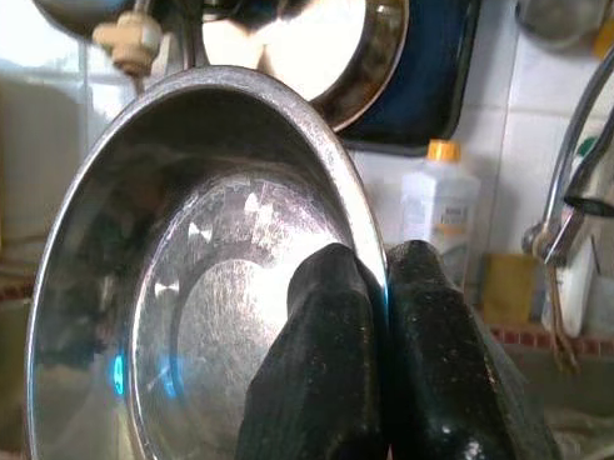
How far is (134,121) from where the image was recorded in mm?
158

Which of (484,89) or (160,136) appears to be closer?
(160,136)

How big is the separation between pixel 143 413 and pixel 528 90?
605 mm

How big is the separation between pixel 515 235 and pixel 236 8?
44.7 cm

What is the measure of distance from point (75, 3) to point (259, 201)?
52.8 cm

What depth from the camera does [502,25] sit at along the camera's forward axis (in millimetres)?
617

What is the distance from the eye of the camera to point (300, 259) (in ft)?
0.499

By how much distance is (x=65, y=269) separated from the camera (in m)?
0.185

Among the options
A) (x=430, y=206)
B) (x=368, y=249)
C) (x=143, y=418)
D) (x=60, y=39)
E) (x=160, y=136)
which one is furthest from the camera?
(x=60, y=39)

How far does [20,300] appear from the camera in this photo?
2.119 feet

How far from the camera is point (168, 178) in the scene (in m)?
0.181

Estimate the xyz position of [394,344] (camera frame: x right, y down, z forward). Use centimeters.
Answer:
(1.3, 1.7, 7.3)

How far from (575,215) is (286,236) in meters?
0.517

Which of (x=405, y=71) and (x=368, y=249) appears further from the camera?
(x=405, y=71)

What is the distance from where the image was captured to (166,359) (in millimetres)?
187

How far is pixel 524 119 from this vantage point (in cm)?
63.2

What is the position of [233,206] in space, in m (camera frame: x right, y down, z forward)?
(-0.025, -0.008, 0.174)

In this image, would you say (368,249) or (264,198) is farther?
(264,198)

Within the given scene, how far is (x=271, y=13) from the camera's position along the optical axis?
0.579 m

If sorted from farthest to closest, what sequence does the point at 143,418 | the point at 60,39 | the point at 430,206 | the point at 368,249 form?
the point at 60,39
the point at 430,206
the point at 143,418
the point at 368,249

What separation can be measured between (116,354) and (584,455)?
52.3 cm

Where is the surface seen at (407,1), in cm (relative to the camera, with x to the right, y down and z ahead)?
(10.9, -25.0, 55.0)
